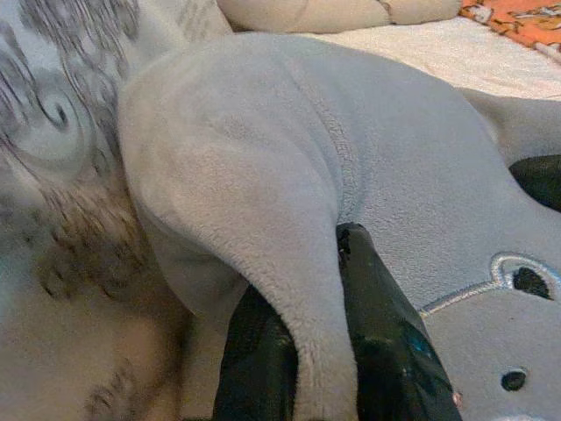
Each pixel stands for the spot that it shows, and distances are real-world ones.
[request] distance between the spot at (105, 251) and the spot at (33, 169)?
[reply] approximately 5.1 cm
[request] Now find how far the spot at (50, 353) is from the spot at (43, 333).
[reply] approximately 0.8 cm
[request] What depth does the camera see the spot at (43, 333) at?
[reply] approximately 13.6 cm
